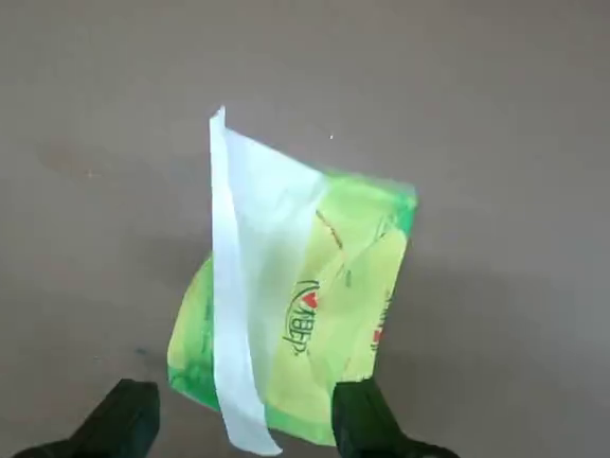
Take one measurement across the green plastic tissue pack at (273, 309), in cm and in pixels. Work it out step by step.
Actual size: about 12.7 cm
Endpoints: (237, 445), (312, 170)
Size in pixels = sqrt((312 - 237)^2 + (445 - 170)^2) = 285 px
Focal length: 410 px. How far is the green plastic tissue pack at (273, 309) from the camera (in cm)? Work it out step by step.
Distance from the camera = focal length * actual size / size in pixels = 410 * 12.7 / 285 = 18.3 cm
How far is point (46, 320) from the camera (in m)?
0.262
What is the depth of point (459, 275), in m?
0.241
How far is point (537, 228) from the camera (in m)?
0.235
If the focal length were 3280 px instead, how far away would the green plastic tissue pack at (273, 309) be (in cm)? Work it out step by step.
Distance from the camera = focal length * actual size / size in pixels = 3280 * 12.7 / 285 = 146.2 cm
